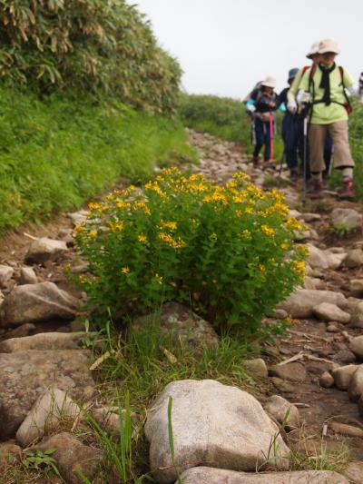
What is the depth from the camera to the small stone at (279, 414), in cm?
262.1
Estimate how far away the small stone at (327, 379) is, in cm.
314.3
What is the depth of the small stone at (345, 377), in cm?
310.9
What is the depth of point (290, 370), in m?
3.217
